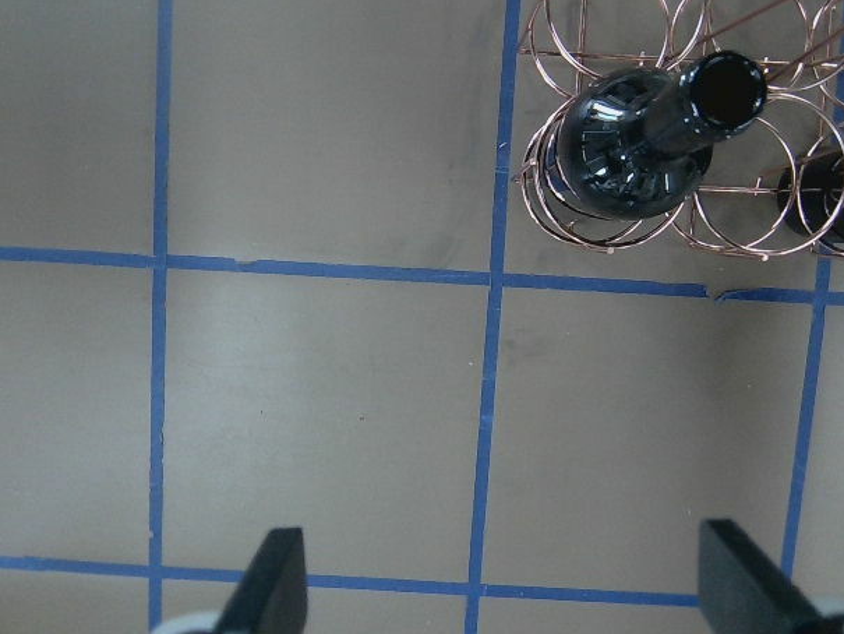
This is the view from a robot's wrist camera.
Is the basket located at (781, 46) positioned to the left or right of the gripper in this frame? Right
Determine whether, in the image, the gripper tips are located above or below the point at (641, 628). Above
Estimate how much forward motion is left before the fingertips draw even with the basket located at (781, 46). ~31.2 centimetres
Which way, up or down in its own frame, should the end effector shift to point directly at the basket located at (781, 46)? Up
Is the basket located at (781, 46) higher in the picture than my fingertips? Yes
